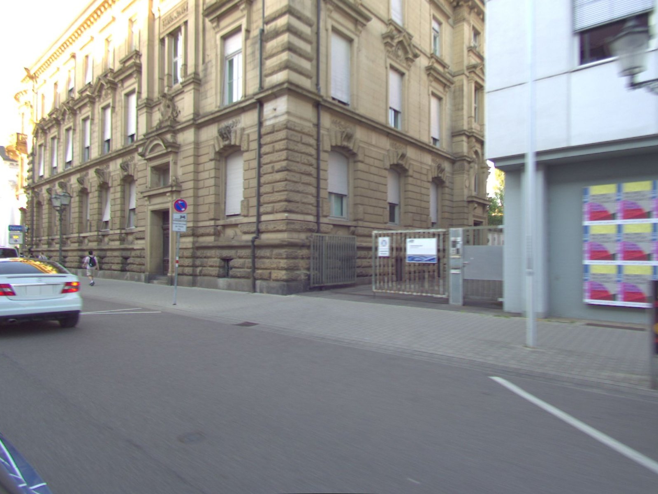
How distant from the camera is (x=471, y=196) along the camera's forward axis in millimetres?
25322

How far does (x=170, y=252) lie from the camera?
1940 cm

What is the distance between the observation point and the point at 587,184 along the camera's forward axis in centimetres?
911

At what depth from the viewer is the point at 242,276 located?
1613 cm

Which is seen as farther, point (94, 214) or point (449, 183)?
point (94, 214)

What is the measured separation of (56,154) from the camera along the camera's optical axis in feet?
110

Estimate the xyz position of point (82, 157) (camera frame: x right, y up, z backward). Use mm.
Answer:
(-17451, 6179, -29002)

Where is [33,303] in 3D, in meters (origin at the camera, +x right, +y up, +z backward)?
(-4.79, -0.90, -6.68)

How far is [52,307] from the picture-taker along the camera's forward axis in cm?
680

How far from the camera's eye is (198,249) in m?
18.6

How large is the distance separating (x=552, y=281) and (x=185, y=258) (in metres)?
15.0

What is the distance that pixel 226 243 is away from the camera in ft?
55.3

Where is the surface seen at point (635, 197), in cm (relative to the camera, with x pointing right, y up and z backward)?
(632, 99, -846)

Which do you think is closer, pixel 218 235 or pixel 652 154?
pixel 652 154

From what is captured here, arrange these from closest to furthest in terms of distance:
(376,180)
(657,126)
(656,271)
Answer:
(657,126) < (656,271) < (376,180)

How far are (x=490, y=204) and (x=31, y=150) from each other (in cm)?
3901

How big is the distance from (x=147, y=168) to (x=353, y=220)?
11.5m

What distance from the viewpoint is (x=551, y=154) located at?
8.98 meters

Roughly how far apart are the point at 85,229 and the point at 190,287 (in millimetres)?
15702

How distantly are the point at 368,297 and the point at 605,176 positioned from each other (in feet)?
24.2

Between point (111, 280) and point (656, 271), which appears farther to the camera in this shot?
point (111, 280)

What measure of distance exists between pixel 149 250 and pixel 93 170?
10.3m

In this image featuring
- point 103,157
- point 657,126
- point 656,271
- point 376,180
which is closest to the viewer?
point 657,126
